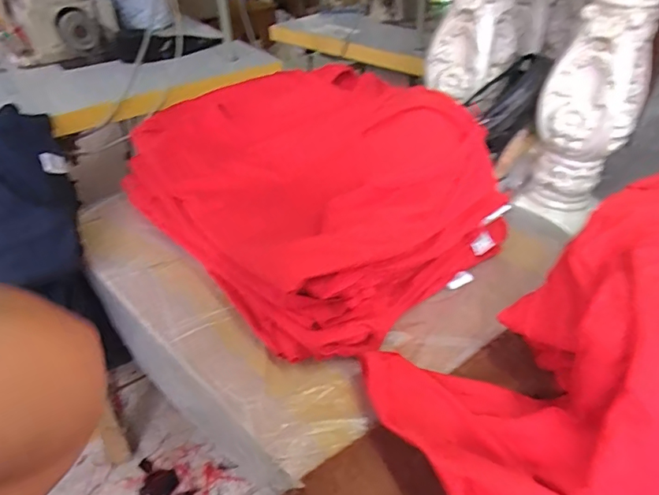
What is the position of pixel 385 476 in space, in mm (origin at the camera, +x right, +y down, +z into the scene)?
(48, 196, 412)

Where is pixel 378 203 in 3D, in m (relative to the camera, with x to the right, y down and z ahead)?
(0.058, -0.052, 0.565)

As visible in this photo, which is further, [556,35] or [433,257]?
[556,35]

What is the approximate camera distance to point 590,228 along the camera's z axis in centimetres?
50.4

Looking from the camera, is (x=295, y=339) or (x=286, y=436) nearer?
(x=286, y=436)

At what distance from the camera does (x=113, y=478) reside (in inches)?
41.92

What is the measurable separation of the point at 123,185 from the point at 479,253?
22.68 inches

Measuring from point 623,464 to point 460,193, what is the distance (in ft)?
1.035

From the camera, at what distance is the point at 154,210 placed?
723 mm

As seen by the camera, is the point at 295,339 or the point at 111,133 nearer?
the point at 295,339

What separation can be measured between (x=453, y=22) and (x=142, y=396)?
3.660ft

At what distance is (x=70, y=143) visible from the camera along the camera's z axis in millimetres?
826

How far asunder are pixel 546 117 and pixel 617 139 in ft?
0.336

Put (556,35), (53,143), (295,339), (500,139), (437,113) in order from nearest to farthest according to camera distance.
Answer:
1. (295,339)
2. (437,113)
3. (500,139)
4. (53,143)
5. (556,35)

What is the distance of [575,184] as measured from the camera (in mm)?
738

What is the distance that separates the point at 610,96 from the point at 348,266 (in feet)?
1.454

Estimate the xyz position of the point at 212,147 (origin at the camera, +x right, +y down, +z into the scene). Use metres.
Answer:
(-0.174, -0.148, 0.712)

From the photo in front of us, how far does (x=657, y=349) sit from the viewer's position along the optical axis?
0.365 metres

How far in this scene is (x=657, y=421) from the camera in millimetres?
350

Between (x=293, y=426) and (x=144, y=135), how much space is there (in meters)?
0.506

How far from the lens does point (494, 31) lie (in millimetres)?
732

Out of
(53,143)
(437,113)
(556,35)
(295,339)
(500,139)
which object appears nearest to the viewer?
(295,339)

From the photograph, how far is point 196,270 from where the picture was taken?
0.637 meters
